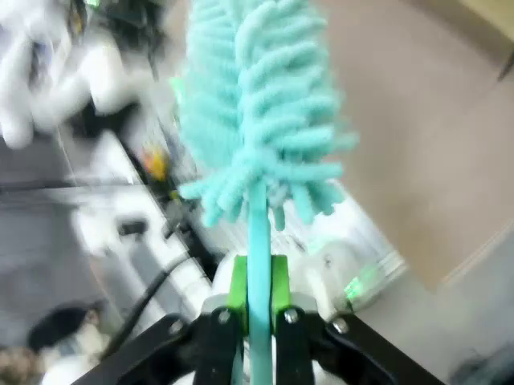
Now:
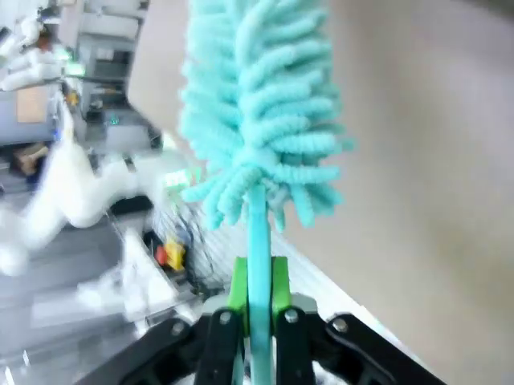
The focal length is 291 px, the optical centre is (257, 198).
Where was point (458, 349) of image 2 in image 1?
[406, 223]
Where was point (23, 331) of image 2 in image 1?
out of view
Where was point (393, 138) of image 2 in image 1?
[380, 75]
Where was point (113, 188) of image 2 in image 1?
[134, 77]
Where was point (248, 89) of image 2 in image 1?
moved
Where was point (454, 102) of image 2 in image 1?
[421, 64]
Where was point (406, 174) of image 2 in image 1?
[384, 97]
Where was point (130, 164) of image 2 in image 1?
[151, 63]
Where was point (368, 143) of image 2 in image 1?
[363, 75]
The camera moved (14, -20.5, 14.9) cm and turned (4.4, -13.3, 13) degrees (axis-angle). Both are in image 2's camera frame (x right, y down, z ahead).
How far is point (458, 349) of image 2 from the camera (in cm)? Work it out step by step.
Same point in image 1: (406, 223)
Lens distortion: too large to triangulate
Depth by eye ≈ 29.7 cm
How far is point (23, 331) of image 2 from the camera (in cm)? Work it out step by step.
Same point in image 1: out of view, so can't triangulate
Depth by eye ≈ 205.4 cm
